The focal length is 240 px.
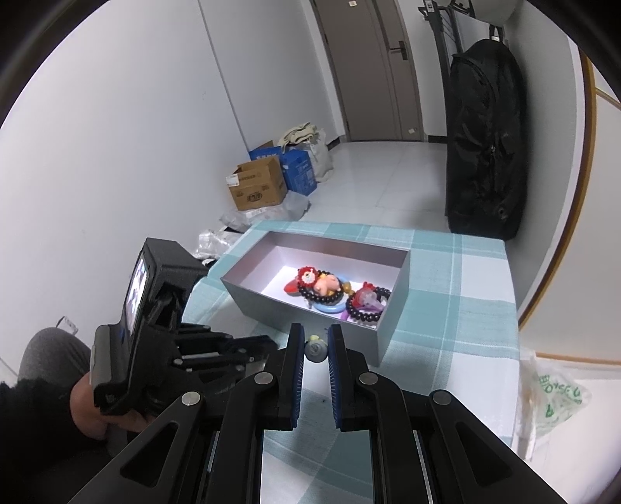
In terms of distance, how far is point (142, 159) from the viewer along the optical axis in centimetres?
76.1

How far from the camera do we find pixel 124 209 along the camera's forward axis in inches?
29.49

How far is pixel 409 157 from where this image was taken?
66.46 inches

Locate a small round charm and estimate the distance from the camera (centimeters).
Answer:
(315,350), 11.8 centimeters

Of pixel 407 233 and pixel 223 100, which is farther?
pixel 223 100

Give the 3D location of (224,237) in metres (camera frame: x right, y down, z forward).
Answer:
(-0.452, -0.158, 1.117)

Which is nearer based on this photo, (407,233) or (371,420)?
(371,420)

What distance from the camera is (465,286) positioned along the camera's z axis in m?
0.239

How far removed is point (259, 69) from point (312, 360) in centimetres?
180.2

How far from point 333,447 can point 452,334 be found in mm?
152

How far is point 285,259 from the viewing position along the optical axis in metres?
0.329

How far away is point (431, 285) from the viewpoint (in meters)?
0.256

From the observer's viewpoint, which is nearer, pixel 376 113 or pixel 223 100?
pixel 223 100

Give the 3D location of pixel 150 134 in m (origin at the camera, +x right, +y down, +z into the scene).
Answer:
(-0.743, -0.605, 0.754)

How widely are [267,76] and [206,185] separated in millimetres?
963

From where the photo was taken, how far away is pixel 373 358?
0.193 metres

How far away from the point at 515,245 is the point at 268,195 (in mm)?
1089

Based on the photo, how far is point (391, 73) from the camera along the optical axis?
1617mm
